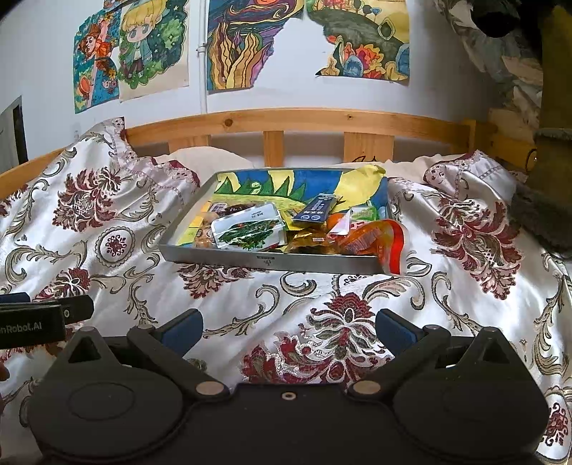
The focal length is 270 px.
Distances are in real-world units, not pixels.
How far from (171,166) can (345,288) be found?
19.10 inches

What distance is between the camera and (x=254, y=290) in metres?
0.320

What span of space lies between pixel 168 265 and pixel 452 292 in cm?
38.6

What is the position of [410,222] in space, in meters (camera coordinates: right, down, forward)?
(0.194, -0.039, 0.394)

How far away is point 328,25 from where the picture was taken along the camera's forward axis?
48.6 centimetres

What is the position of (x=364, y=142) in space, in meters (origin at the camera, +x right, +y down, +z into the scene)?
(0.174, -0.241, 0.568)

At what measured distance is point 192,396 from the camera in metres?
0.051

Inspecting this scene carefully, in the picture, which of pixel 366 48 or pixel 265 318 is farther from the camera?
pixel 366 48

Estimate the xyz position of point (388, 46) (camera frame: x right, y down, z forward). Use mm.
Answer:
(249, -498, 492)

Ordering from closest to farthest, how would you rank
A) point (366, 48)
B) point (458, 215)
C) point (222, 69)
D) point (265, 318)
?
1. point (265, 318)
2. point (458, 215)
3. point (366, 48)
4. point (222, 69)

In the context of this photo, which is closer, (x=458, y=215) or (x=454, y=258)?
(x=454, y=258)

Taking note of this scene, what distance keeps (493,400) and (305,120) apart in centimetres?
61.2

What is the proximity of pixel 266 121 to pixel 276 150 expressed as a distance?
7.4cm

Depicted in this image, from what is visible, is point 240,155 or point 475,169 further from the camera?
point 240,155

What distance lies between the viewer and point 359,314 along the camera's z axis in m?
0.236

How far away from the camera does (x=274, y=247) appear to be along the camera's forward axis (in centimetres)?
39.1

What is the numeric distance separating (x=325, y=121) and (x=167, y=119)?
452 mm

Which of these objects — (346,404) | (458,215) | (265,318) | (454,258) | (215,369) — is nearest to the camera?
(346,404)

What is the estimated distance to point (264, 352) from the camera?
197 millimetres

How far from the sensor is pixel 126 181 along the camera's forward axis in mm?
495

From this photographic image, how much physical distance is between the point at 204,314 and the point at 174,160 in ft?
1.357

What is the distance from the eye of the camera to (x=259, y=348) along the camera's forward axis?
0.199 meters

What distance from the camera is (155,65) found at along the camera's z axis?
22.22 inches
